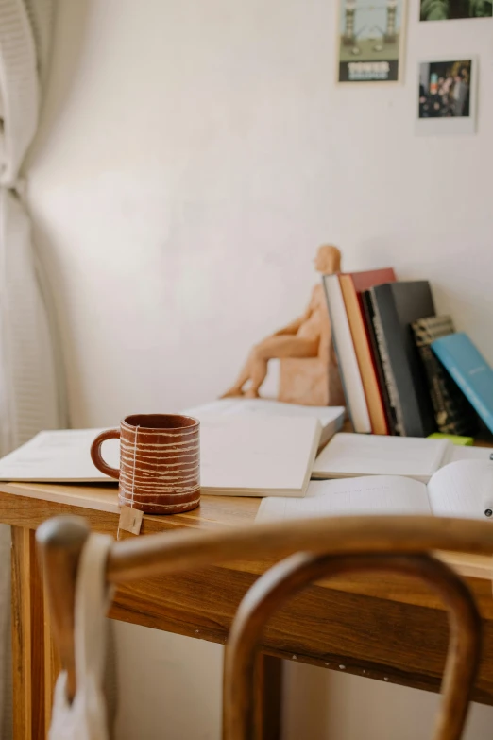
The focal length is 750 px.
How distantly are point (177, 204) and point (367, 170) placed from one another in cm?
39

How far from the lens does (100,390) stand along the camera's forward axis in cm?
163

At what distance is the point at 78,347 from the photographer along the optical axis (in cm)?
164

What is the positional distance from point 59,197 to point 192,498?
1.00 m

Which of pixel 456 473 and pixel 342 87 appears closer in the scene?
pixel 456 473

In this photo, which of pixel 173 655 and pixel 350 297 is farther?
pixel 173 655

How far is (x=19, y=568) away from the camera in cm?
92

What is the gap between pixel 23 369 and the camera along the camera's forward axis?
1.51 metres

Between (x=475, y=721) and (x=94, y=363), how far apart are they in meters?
1.02

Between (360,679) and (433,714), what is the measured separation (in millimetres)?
146

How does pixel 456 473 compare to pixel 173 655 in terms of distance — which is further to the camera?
pixel 173 655

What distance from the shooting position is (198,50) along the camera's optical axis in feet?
4.72

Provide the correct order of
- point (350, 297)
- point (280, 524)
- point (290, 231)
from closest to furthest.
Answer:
point (280, 524)
point (350, 297)
point (290, 231)

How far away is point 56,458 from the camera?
96 centimetres

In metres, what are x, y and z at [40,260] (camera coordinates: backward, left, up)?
(-1.63, 0.45, 0.24)

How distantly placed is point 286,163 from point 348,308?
1.28 ft

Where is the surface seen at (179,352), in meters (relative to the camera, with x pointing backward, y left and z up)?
(-1.54, 0.14, 0.03)

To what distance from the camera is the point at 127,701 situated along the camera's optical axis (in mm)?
1629

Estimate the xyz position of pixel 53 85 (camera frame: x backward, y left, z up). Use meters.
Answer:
(-1.56, 0.40, 0.59)

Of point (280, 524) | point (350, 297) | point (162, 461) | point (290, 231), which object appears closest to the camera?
point (280, 524)

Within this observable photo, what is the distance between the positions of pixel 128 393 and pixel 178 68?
666 mm

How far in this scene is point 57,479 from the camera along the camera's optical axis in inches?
34.8

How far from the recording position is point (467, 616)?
41cm
